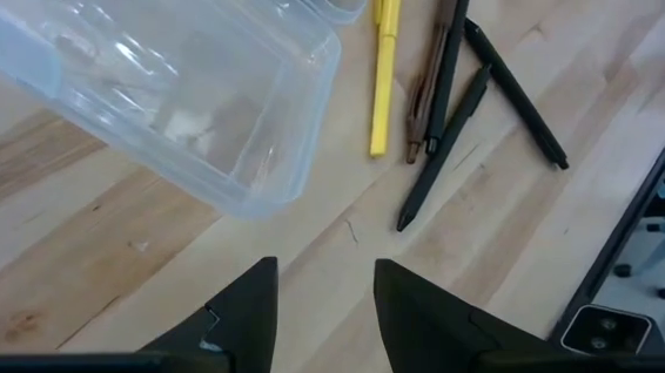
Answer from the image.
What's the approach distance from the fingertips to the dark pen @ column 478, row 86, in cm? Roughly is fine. 18 centimeters.
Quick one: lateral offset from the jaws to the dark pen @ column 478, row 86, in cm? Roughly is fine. Right 12 centimeters.
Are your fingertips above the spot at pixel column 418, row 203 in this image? No.
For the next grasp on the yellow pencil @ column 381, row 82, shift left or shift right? Right.
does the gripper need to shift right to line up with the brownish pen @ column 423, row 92 Yes.
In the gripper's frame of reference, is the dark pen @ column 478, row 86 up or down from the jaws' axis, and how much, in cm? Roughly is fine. Up 5 centimeters.
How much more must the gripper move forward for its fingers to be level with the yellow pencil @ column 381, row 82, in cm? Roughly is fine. 15 centimeters.
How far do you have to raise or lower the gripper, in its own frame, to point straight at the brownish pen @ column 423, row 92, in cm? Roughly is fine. Up 4 centimeters.
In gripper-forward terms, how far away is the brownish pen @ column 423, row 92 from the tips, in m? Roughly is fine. 0.16 meters.
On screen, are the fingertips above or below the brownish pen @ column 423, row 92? Below.
